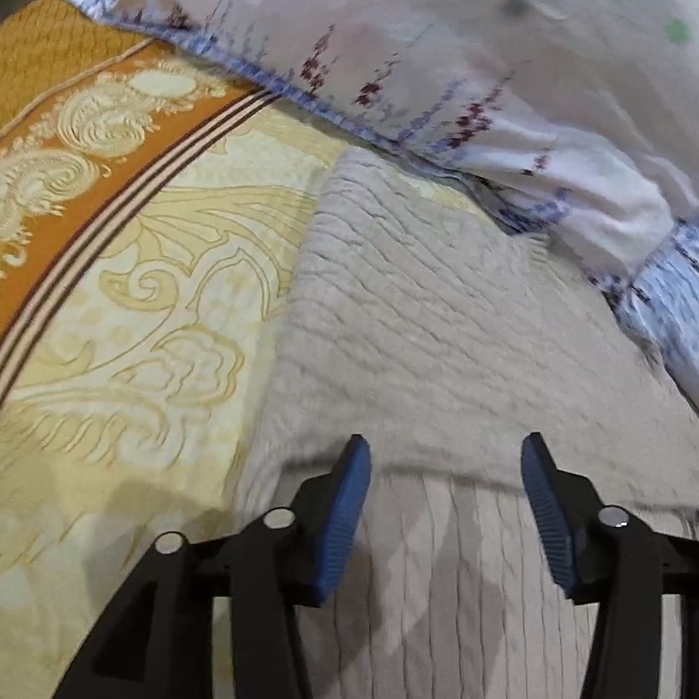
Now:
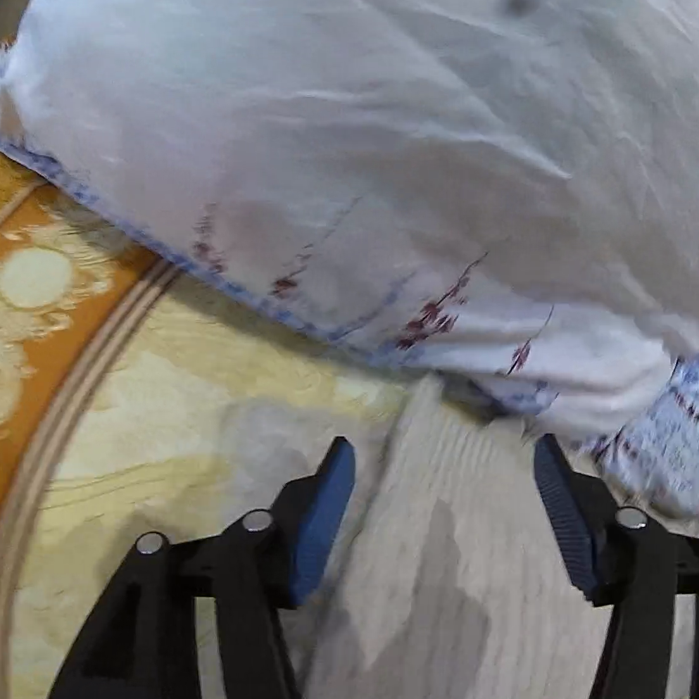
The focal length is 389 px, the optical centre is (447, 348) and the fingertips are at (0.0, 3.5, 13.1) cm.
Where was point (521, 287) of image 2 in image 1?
[539, 106]
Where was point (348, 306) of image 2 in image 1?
[416, 105]
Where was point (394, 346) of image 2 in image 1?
[445, 144]
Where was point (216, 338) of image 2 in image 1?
[308, 132]
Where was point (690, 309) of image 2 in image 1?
[677, 154]
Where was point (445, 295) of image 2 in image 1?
[485, 99]
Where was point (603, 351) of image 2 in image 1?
[607, 172]
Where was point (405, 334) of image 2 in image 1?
[455, 131]
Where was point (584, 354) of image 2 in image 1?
[592, 171]
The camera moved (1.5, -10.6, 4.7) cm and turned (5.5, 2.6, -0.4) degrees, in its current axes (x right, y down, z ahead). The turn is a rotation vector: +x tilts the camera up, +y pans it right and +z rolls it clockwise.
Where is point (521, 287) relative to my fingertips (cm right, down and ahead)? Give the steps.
In image 1: (539, 106)
Lens distortion: too large to triangulate
Estimated depth ≈ 17.4 cm
Right of the camera = (x - centre x) · depth / focal length = (521 - 447) · 17.4 / 389 = 3.3 cm
Down from the camera = (y - centre y) · depth / focal length = (287 - 348) · 17.4 / 389 = -2.7 cm
Offset = (right, down, depth) - fingertips = (3.3, -2.7, 17.4) - (0.0, 3.5, 13.1) = (3.3, -6.2, 4.3) cm
If I closed now, would that point be between the fingertips? no
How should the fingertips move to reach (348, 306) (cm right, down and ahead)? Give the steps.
In image 1: (416, 105)
Lens distortion: too large to triangulate
Estimated depth ≈ 16.2 cm
Right of the camera = (x - centre x) · depth / focal length = (348 - 447) · 16.2 / 389 = -4.1 cm
Down from the camera = (y - centre y) · depth / focal length = (306 - 348) · 16.2 / 389 = -1.7 cm
Offset = (right, down, depth) - fingertips = (-4.1, -1.7, 16.2) - (0.0, 3.5, 13.1) = (-4.1, -5.2, 3.1) cm
If I closed now, would that point be between the fingertips? no
